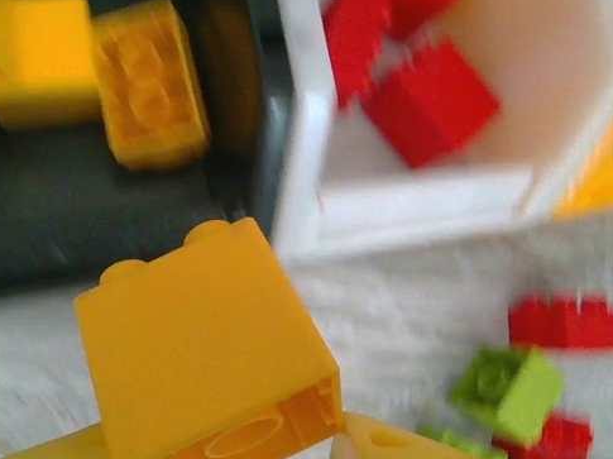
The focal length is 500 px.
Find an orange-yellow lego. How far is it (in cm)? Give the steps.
Pixel: (214, 369)
Opposite edges: (100, 410), (305, 310)
Span in the image = √((305 − 100)² + (410 − 310)²) = 228 px
Physical span ≈ 3.1 cm
Depth = focal length × physical span ÷ span in the image = 500 × 3.1 ÷ 228 = 6.8 cm
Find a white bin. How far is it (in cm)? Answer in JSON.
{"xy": [537, 19], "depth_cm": 18.3}
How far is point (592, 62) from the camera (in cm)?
16.5
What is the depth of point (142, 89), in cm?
17.1
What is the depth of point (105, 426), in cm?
6.6
